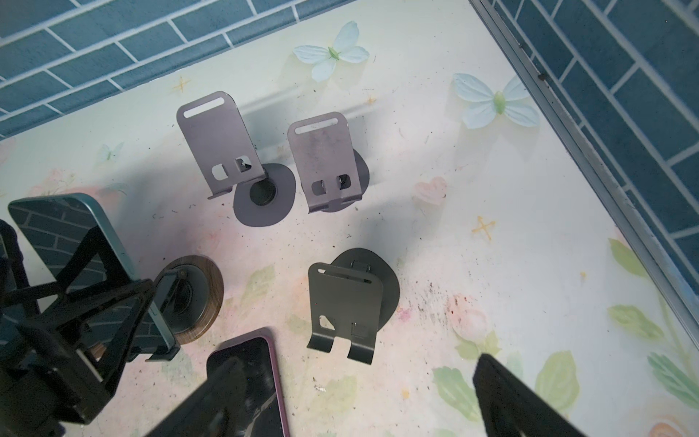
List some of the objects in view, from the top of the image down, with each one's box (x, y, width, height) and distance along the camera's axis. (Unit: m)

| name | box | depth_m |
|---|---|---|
| black metal phone stand | [177, 91, 119, 136] | 0.238 |
| black metal phone stand | [287, 112, 83, 101] | 0.254 |
| black metal phone stand | [307, 248, 93, 117] | 0.193 |
| pink smartphone | [206, 328, 84, 109] | 0.236 |

